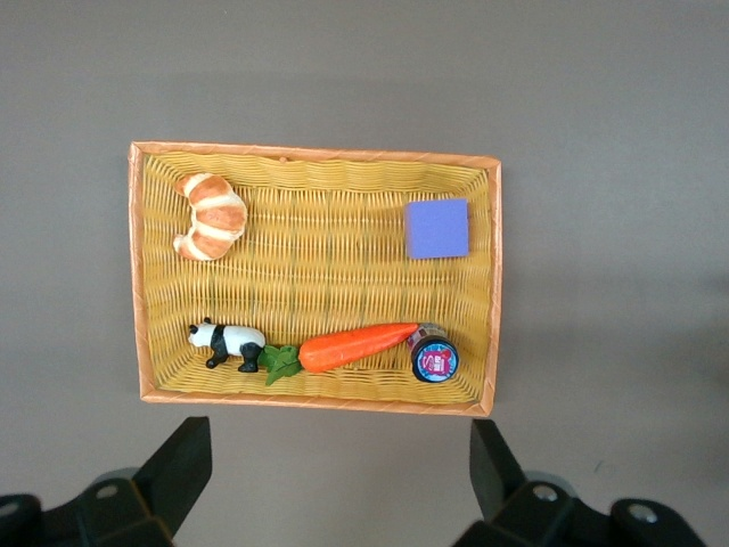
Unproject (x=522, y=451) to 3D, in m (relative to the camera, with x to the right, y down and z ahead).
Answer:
(0.197, 0.222, 0.561)

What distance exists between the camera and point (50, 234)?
52.8 centimetres

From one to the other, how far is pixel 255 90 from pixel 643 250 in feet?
1.66

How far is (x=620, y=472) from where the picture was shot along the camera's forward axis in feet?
1.85

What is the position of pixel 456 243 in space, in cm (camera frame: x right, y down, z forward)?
(9.3, -3.7, 46.7)

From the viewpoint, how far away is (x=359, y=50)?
51.2cm

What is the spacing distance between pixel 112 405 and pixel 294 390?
0.804ft

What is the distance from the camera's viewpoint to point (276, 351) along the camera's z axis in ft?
1.71

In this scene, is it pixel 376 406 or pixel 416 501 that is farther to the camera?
pixel 416 501

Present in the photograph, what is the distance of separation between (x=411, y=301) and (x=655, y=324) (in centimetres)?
30.8

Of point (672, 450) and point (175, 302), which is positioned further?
point (672, 450)

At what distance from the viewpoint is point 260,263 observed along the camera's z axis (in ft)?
1.74

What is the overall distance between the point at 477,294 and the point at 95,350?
469mm

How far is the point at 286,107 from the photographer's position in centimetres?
51.7

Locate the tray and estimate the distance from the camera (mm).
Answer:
[332, 262], 532 mm

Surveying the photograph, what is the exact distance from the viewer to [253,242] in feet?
1.73

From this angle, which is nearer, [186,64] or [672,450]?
[186,64]

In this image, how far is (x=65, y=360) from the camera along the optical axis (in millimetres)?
543
